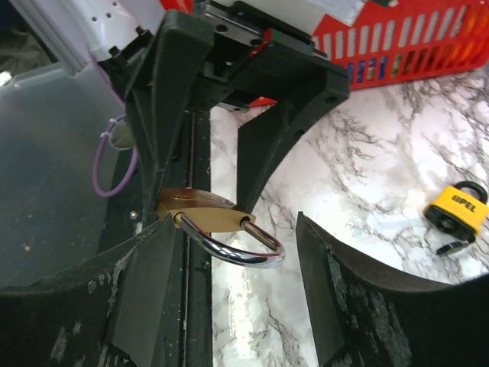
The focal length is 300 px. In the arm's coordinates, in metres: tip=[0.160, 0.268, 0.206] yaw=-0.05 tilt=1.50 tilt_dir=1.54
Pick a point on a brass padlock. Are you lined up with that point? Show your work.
Brass padlock: at (199, 212)
Where the gripper would land if it went straight down: (282, 315)
Gap right in the image ≈ -0.030 m
Gap up in the image ≈ 0.027 m
Image right, in the arm's axes = (cos(yaw), sin(yaw)) = (cos(-0.05), sin(-0.05)) = (0.999, -0.050)
Image up, in the arm's axes = (-sin(yaw), cos(yaw)) = (0.050, 0.999)
Move = gap right × image right + gap up × image up = -0.030 × (0.999, -0.050) + 0.027 × (0.050, 0.999) = (-0.029, 0.028) m
Goal = tip + move = (0.160, 0.268) + (-0.029, 0.028) = (0.131, 0.296) m
Length of the move = √((-0.029)² + 0.028²) = 0.040 m
Lined up (within 0.02 m)? 0.040 ≥ 0.02, so no
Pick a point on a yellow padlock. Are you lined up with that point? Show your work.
Yellow padlock: at (457, 213)
Where the gripper would land if it went straight down: (282, 315)
Gap right in the image ≈ 0.181 m
Gap up in the image ≈ 0.074 m
Image right, in the arm's axes = (cos(yaw), sin(yaw)) = (cos(-0.05), sin(-0.05)) = (0.999, -0.050)
Image up, in the arm's axes = (-sin(yaw), cos(yaw)) = (0.050, 0.999)
Move = gap right × image right + gap up × image up = 0.181 × (0.999, -0.050) + 0.074 × (0.050, 0.999) = (0.185, 0.065) m
Goal = tip + move = (0.160, 0.268) + (0.185, 0.065) = (0.345, 0.333) m
Length of the move = √(0.185² + 0.065²) = 0.196 m
Lined up (within 0.02 m)? 0.196 ≥ 0.02, so no
